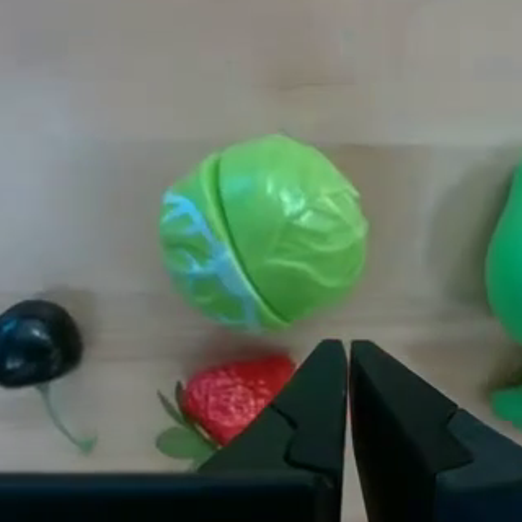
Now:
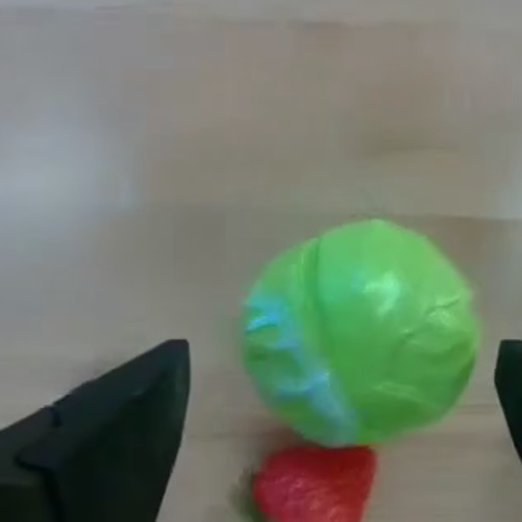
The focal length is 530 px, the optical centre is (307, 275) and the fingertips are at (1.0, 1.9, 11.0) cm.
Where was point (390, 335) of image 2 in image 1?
[280, 217]
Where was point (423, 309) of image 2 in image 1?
[308, 196]
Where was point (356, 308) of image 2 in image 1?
[250, 198]
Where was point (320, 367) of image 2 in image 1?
[222, 247]
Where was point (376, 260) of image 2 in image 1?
[268, 161]
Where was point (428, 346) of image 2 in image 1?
[312, 227]
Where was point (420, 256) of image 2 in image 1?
[306, 160]
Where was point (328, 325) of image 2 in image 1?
[227, 213]
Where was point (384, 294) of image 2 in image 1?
[274, 186]
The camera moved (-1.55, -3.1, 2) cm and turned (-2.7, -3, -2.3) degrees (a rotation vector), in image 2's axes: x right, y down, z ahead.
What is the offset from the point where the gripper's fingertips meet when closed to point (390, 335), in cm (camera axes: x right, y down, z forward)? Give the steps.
Match in image 1: (280, 217)
Lens distortion: small
With the camera's turn undone = (280, 217) rotated by (2.7, 3, 2.3) degrees = (311, 191)
Parallax in y = 191 - 335 = -144 px
Pixels from centre = 191 - 275 = -84 px
Depth = (focal length · move down - pixels from centre · move ahead) / parallax = (530 · (-3.1) - (-84) · 2) / (-144) = (-1643 - (-168)) / (-144) = -1475 / (-144) = 10.2 cm
Right of the camera = (x - centre x) · depth / focal length = (390 - 307) · 10.2 / 530 = 1.6 cm
Down from the camera = (y - centre y) · depth / focal length = (335 - 275) · 10.2 / 530 = 1.2 cm
From the fingertips = (right, down, depth) - fingertips = (1.6, 1.2, 10.2) - (1.0, 1.9, 11.0) = (0.6, -0.7, -0.8) cm
Would the fingertips close on that exact spot? yes
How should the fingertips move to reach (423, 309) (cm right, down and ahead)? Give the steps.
Match in image 1: (308, 196)
Lens distortion: small
With the camera's turn undone = (308, 196) rotated by (2.7, 3, 2.3) degrees = (340, 171)
Parallax in y = 171 - 309 = -138 px
Pixels from centre = 171 - 275 = -104 px
Depth = (focal length · move down - pixels from centre · move ahead) / parallax = (530 · (-3.1) - (-104) · 2) / (-138) = (-1643 - (-208)) / (-138) = -1435 / (-138) = 10.4 cm
Right of the camera = (x - centre x) · depth / focal length = (423 - 307) · 10.4 / 530 = 2.3 cm
Down from the camera = (y - centre y) · depth / focal length = (309 - 275) · 10.4 / 530 = 0.7 cm
From the fingertips = (right, down, depth) - fingertips = (2.3, 0.7, 10.4) - (1.0, 1.9, 11.0) = (1.3, -1.2, -0.6) cm
Would the fingertips close on that exact spot? maybe
